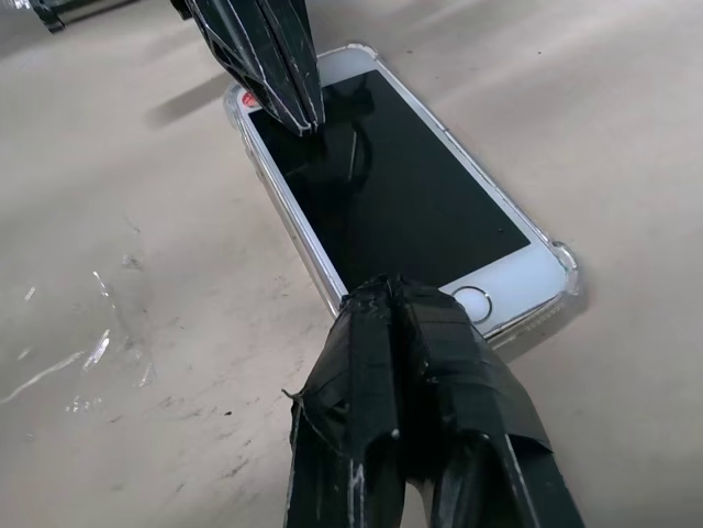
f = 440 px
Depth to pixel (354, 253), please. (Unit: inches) 4.4 inches.
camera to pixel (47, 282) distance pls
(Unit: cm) 13.1 centimetres.
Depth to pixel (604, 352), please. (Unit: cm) 9.5 centimetres.
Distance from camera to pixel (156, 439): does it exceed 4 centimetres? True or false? True.
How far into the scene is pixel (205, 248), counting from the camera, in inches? 5.1 inches.
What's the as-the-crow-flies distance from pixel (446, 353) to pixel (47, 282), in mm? 125 millimetres.
